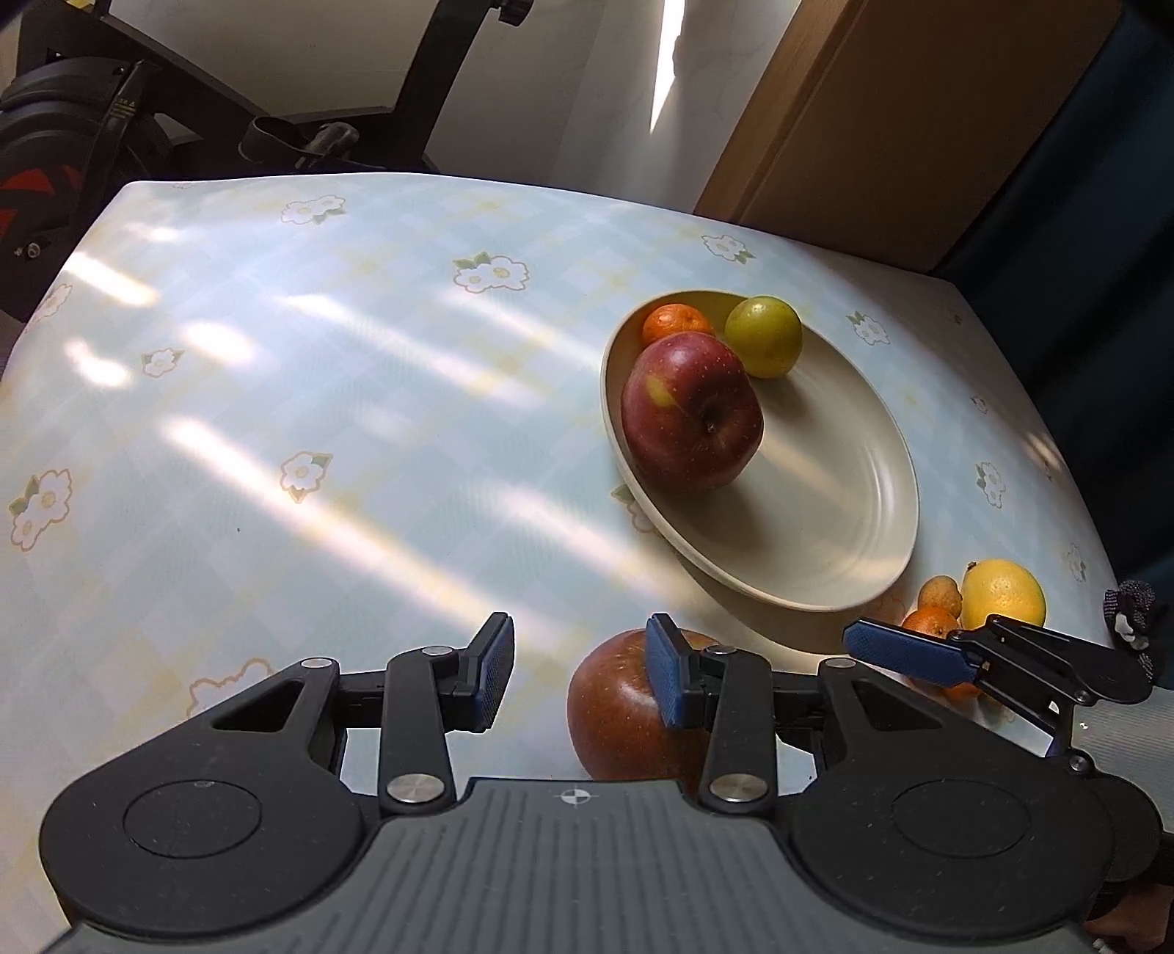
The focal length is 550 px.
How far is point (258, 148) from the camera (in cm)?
36.9
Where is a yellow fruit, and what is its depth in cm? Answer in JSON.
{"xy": [1000, 588], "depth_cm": 23.9}
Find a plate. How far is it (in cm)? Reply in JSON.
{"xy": [813, 528], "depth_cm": 26.6}
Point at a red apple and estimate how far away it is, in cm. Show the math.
Position in the image: (690, 415)
Opposite edges: (662, 338), (716, 487)
Apparent span = √((716 − 662)² + (487 − 338)²) = 158 px
Physical span ≈ 6.5 cm
Depth = focal length × physical span / apparent span = 550 × 6.5 / 158 = 22.6 cm
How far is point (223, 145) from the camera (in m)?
0.483
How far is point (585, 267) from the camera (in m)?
0.323
